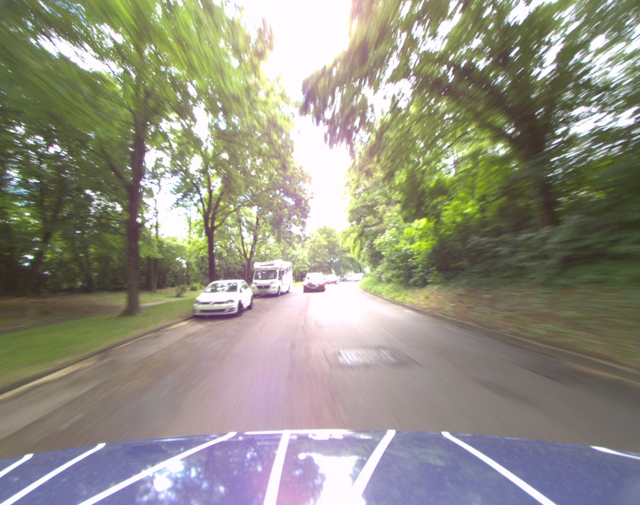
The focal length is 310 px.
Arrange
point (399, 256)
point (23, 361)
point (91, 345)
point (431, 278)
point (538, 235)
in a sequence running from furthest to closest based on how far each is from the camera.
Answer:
point (399, 256)
point (431, 278)
point (538, 235)
point (91, 345)
point (23, 361)

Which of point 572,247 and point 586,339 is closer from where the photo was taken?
point 586,339

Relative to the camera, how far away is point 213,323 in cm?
1107

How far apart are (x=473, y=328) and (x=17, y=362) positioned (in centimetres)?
1052

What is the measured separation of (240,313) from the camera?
11.9 meters

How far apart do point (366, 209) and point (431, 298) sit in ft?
56.9

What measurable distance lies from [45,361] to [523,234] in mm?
15491

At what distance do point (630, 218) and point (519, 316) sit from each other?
2853 mm

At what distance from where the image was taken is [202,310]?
1100cm

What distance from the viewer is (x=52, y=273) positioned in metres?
20.5

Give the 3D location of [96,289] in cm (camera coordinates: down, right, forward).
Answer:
(291, -1787, 2267)

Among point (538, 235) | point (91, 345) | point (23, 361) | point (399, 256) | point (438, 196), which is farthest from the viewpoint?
point (399, 256)

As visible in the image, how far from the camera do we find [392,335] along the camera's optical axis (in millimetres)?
8300

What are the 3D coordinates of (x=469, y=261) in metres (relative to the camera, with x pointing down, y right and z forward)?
(0.45, 6.02, 13.44)

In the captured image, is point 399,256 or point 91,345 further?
point 399,256

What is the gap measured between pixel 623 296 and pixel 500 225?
18.3 ft

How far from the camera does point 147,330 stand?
29.6ft

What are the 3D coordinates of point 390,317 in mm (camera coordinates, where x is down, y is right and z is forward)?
(2410, 2516, 11459)

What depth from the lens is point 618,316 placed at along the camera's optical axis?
623 centimetres

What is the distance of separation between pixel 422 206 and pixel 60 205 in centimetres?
2215

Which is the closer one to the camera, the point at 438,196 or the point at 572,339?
the point at 572,339

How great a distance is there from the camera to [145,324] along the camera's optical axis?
9968mm

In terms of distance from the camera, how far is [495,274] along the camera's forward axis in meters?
10.8
